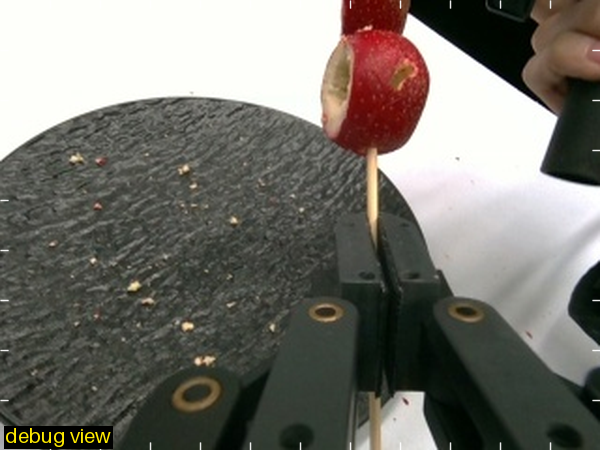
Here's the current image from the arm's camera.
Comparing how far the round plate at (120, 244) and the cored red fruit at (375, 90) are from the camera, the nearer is the cored red fruit.
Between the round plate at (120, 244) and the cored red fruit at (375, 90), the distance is 151 millimeters.
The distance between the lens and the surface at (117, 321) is 166 millimeters.
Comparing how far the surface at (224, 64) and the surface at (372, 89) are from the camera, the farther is the surface at (224, 64).
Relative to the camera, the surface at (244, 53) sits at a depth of 352 millimeters.
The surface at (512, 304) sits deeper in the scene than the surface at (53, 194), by 35 millimeters.
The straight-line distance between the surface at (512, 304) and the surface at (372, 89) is 202 millimeters.
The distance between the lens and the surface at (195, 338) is 169 millimeters.
